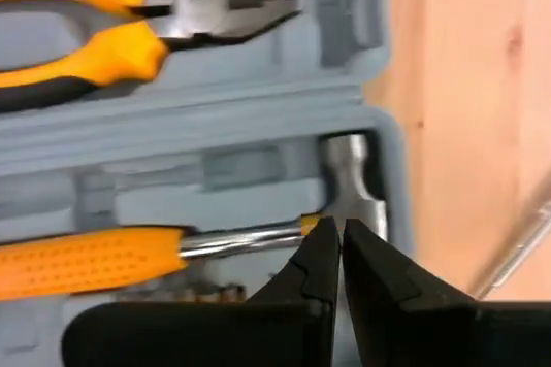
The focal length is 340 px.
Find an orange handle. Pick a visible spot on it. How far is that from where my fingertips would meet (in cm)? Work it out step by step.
Where the fingertips would meet: pixel (349, 236), depth ≈ 10.9 cm
Orange handle: pixel (115, 258), depth ≈ 12.1 cm
Ahead = object depth − fingertip depth = 12.1 − 10.9 = 1.2 cm
Right of the fingertips ≈ -8.4 cm
Down from the fingertips ≈ 1.0 cm
Distance = √(ahead² + right² + down²) = √(1.2² + (-8.4)² + 1.0²) = 8.5 cm
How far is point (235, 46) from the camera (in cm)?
11.6
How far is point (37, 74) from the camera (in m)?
0.12
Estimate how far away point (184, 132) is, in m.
0.12
